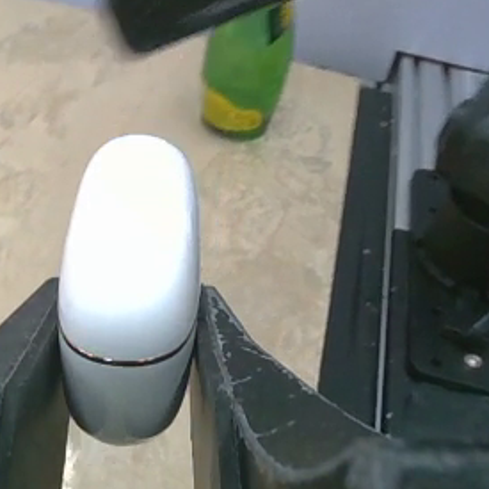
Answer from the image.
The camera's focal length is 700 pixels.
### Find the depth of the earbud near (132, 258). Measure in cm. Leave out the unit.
10.9

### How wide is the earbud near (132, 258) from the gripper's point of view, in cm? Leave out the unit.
2.2

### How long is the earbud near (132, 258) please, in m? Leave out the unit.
0.055

